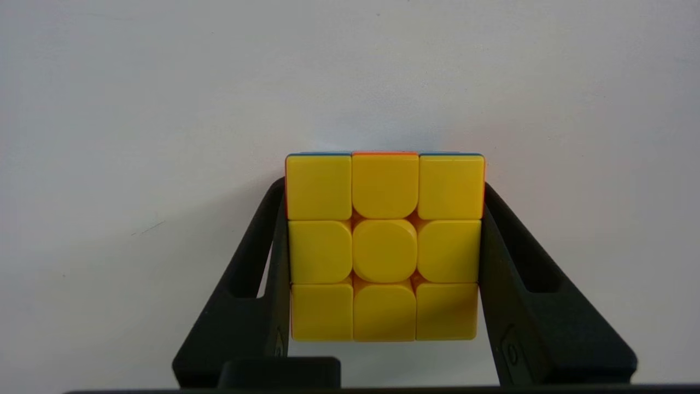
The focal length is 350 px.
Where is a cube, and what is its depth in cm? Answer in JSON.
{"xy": [384, 246], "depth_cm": 11.1}
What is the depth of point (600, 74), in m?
0.147
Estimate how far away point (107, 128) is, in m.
0.148
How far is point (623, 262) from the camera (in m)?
0.160
